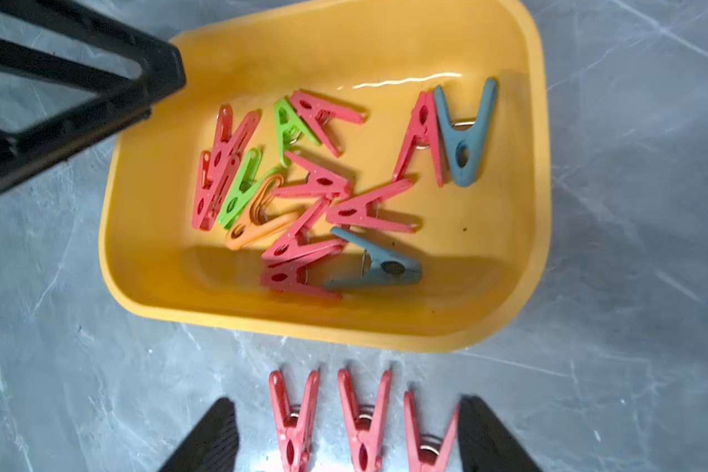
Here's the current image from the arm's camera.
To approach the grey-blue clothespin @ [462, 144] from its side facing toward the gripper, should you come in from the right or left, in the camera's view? left
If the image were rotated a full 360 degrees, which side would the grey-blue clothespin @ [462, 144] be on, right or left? right
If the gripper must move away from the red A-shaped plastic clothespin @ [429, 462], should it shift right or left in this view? left
